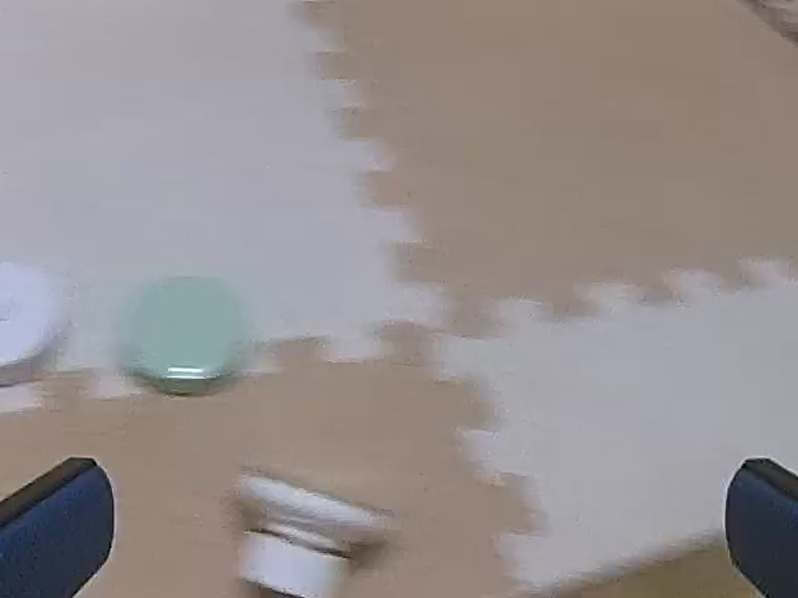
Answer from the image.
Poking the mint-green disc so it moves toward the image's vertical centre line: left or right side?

Left.

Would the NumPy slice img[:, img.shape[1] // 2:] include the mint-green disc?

No.

